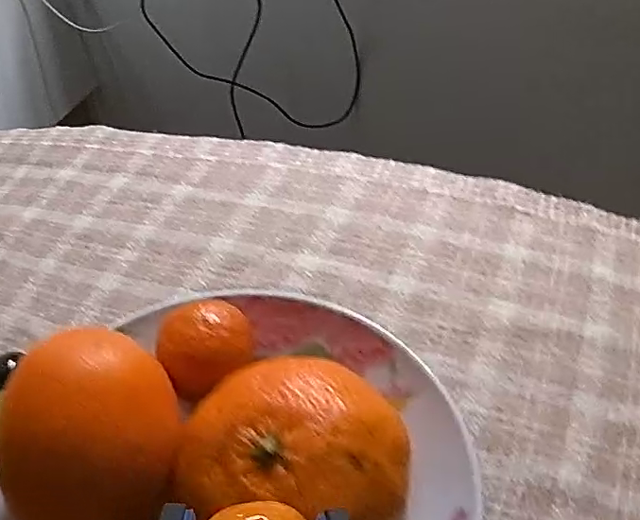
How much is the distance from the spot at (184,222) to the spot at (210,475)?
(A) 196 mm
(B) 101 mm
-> (A)
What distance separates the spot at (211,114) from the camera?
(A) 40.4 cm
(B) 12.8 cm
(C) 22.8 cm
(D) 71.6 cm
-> (D)
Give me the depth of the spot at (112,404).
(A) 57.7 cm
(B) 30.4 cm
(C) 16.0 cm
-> (C)
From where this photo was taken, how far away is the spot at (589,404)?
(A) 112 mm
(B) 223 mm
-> (B)
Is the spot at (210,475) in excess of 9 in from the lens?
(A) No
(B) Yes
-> (A)
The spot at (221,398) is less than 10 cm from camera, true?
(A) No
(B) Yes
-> (A)
